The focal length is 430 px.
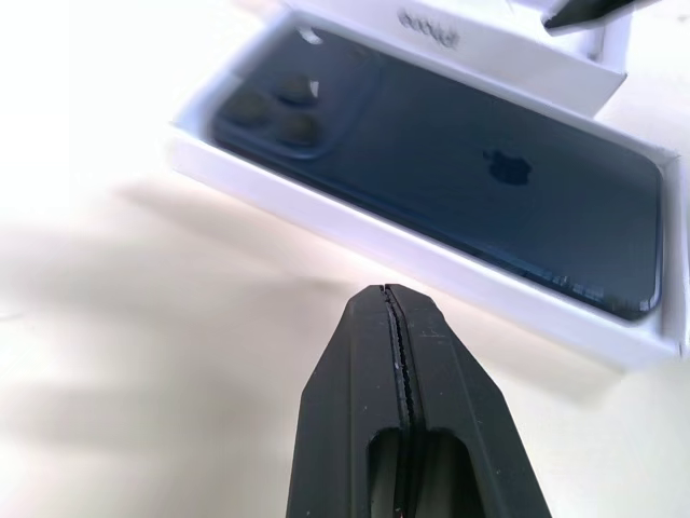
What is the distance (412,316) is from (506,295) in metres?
0.055

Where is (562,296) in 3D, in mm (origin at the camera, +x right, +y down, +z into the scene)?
(60, 10, 117)

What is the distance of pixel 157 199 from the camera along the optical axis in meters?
0.137

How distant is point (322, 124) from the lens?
0.136 metres

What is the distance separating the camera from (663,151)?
15.8 cm

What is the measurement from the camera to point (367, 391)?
6.2 cm

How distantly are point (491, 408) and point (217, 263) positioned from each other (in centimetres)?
9.2

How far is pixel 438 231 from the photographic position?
0.118 metres

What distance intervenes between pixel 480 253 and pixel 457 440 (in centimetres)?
7.0

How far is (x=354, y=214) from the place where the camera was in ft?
0.403

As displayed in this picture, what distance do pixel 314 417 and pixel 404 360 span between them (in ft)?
0.055

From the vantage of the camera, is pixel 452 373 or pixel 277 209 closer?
pixel 452 373

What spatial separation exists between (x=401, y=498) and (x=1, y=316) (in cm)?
11.5

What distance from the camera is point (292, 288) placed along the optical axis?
12.8 centimetres

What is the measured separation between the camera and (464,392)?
6.3 centimetres

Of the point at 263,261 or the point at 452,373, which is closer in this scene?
the point at 452,373

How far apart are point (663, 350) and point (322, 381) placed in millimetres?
108

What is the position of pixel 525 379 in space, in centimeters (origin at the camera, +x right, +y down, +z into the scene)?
(5.3, 3.5, 12.4)

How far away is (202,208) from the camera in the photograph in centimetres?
13.7

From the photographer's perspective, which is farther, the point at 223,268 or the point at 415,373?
the point at 223,268

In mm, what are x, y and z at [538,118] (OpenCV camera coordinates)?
(70, -52, 153)
